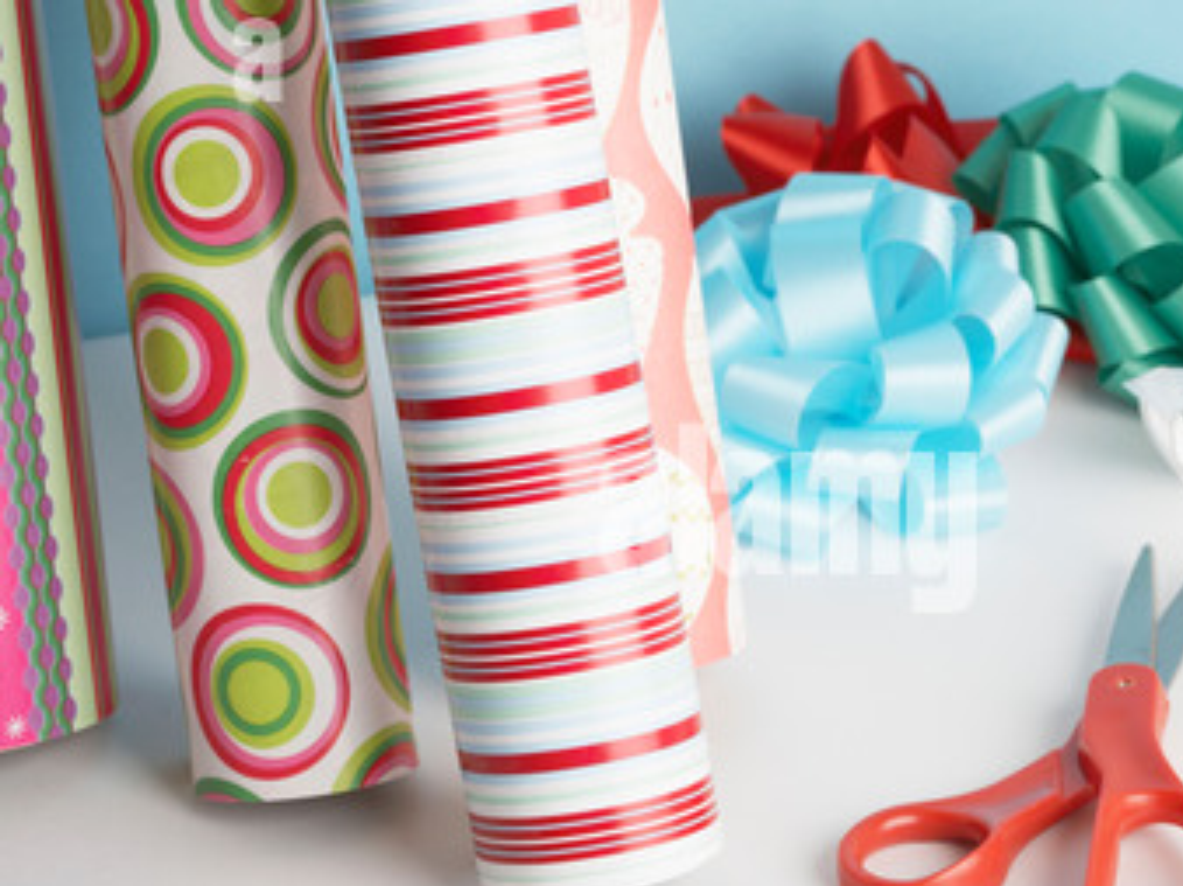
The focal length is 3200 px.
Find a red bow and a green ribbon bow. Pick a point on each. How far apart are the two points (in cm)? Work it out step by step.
Red bow: pixel (855, 138), depth ≈ 119.1 cm
Green ribbon bow: pixel (1156, 222), depth ≈ 109.0 cm
Gap across the image ≈ 10.9 cm
Depth gap = 119.1 - 109.0 = 10.1 cm
Straight-line distance = √(gap across the image² + depth gap²) = √(10.9² + 10.1²) = 14.9 cm
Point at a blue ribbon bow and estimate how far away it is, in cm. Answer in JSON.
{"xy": [869, 358], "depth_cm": 103.9}
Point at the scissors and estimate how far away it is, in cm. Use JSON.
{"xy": [1069, 786], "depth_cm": 83.8}
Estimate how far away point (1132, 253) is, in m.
1.083
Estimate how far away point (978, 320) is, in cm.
103.3
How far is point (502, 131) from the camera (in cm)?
77.5
